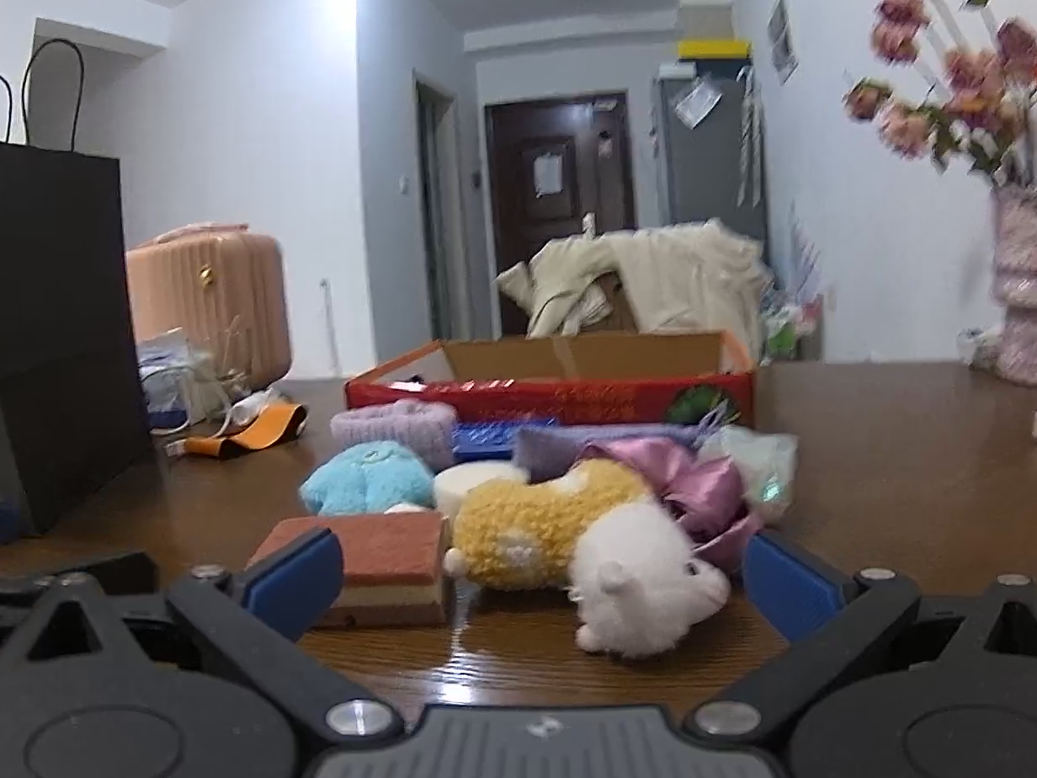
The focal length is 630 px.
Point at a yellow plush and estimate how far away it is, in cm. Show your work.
Position in the image: (513, 534)
Endpoints: (537, 484), (558, 586)
Apparent size = sqrt((558 - 537)^2 + (586 - 484)^2) = 104 px
True size: about 5.1 cm
Depth = focal length * true size / apparent size = 630 * 5.1 / 104 = 30.9 cm
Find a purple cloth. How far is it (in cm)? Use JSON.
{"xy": [705, 495], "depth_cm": 28.8}
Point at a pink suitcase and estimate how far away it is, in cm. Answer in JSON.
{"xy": [205, 279], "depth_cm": 73.0}
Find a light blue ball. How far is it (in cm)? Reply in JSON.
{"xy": [374, 476], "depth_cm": 39.6}
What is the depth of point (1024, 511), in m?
0.31
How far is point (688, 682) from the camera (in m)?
0.23
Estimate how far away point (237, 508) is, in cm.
43.3
